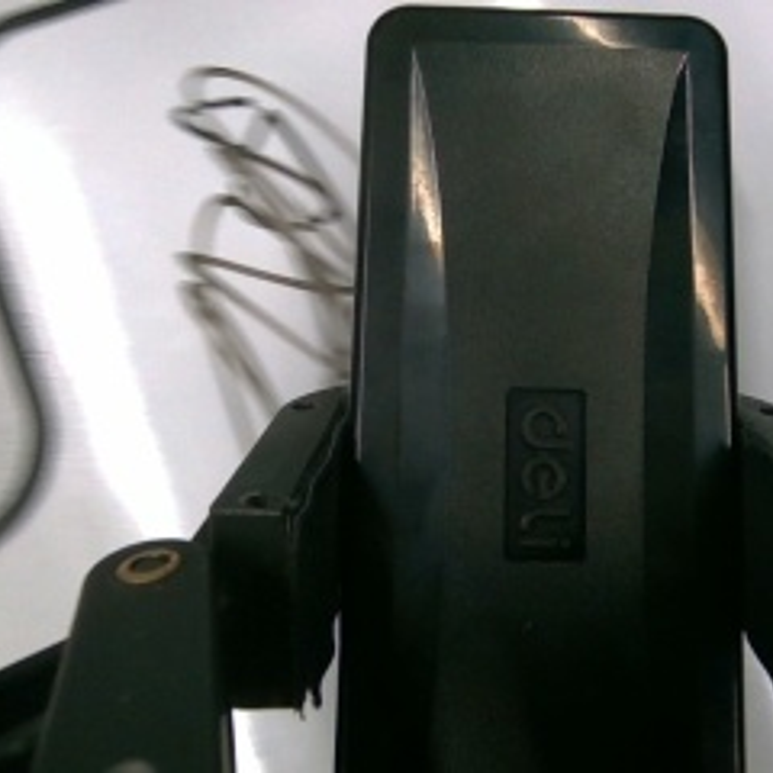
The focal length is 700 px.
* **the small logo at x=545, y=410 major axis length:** 18 mm
